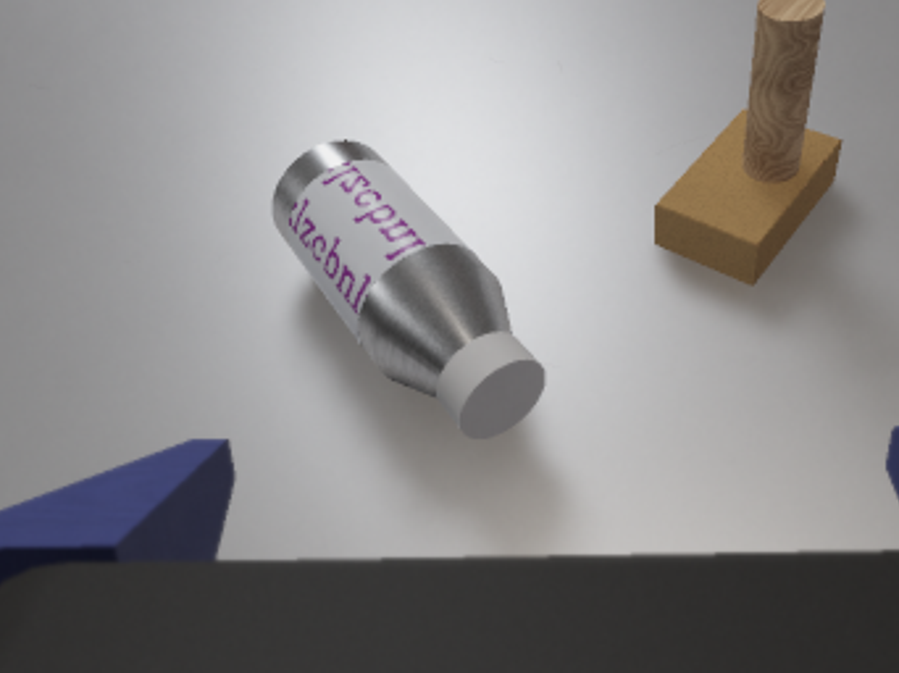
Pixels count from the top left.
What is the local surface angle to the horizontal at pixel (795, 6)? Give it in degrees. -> 1
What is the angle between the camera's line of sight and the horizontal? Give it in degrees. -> 50
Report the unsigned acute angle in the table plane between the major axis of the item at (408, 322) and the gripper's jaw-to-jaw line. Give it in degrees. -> 58
